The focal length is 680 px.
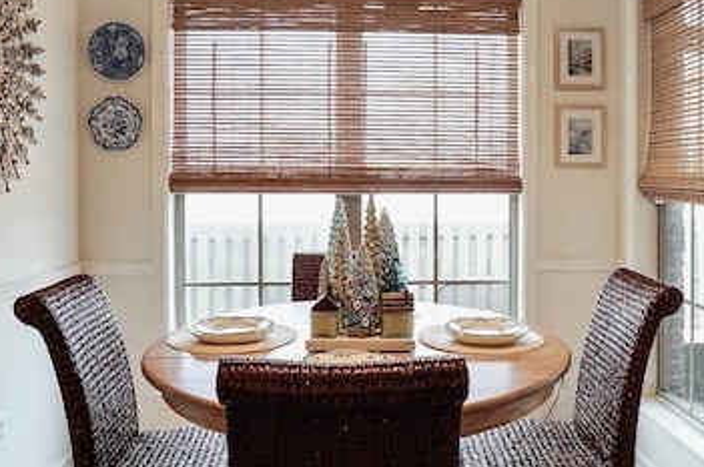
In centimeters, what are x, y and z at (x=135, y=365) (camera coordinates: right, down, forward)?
(-100, 61, 331)

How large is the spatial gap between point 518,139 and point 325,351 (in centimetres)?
175

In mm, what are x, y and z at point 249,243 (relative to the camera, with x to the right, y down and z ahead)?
(-487, 42, 3358)

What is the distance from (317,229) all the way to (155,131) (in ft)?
2.87

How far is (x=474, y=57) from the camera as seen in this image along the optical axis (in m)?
3.17

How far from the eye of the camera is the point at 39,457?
2.94 meters

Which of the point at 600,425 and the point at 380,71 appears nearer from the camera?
the point at 600,425

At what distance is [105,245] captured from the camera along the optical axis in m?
3.25

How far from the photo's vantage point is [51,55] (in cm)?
290

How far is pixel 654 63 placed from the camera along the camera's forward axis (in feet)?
9.50

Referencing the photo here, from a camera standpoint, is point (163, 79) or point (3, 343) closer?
point (3, 343)

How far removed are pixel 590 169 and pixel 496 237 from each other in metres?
0.56

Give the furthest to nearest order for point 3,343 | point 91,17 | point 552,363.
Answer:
point 91,17 → point 3,343 → point 552,363

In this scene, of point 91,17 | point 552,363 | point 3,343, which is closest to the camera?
point 552,363

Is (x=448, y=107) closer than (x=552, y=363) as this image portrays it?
No

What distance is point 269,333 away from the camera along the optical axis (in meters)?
2.07

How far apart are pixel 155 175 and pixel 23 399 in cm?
106

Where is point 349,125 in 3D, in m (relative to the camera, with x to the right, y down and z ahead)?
(-0.01, -0.51, 3.20)

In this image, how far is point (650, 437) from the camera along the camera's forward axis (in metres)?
2.95

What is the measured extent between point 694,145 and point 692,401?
109cm

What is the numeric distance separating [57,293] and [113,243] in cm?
142

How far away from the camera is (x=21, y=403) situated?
109 inches

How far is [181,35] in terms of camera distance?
318 cm
